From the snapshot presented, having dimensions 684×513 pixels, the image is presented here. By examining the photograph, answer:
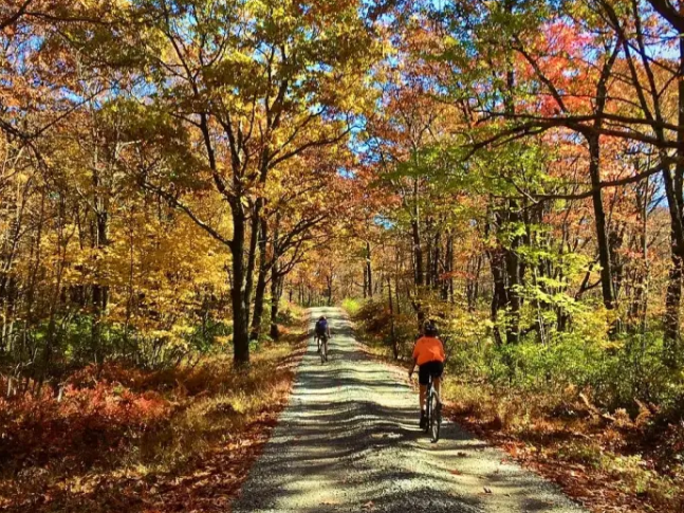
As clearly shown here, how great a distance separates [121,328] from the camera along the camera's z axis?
1692 centimetres

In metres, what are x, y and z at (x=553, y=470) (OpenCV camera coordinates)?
(3.02, 3.06, 7.52)

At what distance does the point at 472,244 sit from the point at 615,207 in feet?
24.2

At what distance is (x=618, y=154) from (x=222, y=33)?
12.6 metres

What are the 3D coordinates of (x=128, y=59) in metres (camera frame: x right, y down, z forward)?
(-4.84, -4.45, 11.06)

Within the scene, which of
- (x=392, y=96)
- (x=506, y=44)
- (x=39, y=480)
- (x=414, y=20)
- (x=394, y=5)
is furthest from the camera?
(x=392, y=96)

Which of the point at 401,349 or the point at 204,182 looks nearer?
the point at 204,182

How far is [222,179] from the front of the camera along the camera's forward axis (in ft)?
44.7

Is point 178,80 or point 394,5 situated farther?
point 178,80

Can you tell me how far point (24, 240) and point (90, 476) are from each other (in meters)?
6.79

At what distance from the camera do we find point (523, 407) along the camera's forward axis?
1072 cm

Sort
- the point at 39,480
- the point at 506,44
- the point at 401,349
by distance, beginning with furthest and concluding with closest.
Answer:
the point at 401,349 > the point at 506,44 > the point at 39,480

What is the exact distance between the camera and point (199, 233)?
15.1 m

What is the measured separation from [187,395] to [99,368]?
8.23ft

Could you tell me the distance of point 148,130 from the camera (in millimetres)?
12445

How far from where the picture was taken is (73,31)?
995 centimetres

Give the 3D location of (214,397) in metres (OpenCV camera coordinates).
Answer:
(-3.12, 3.39, 12.23)

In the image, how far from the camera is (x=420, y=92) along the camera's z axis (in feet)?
62.5

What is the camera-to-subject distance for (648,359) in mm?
10411

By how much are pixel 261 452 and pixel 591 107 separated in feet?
43.1

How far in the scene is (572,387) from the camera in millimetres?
11369

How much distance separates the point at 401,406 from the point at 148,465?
6.01 metres

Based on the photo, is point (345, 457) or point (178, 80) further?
point (178, 80)
